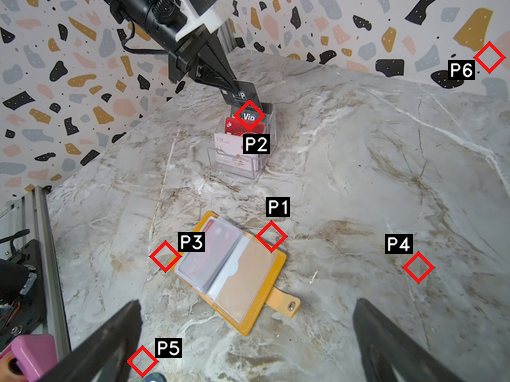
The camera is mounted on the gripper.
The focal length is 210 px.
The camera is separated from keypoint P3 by 35 cm.
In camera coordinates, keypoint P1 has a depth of 32 cm.
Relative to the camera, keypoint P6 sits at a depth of 34 cm.
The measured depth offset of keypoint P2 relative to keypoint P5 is 13 cm.
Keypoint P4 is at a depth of 25 cm.
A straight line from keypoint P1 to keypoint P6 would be 43 cm long.
